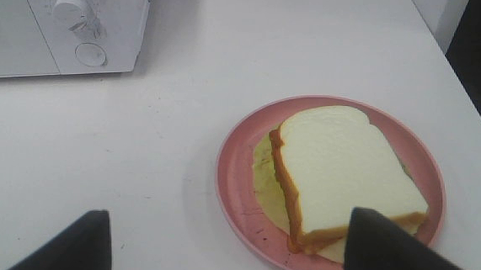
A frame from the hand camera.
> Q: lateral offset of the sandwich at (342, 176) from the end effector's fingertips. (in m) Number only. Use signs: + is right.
0.104
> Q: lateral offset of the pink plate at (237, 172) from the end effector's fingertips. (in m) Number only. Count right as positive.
0.015
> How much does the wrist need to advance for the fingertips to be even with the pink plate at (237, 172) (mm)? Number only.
281
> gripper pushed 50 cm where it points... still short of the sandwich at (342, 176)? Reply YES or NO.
NO
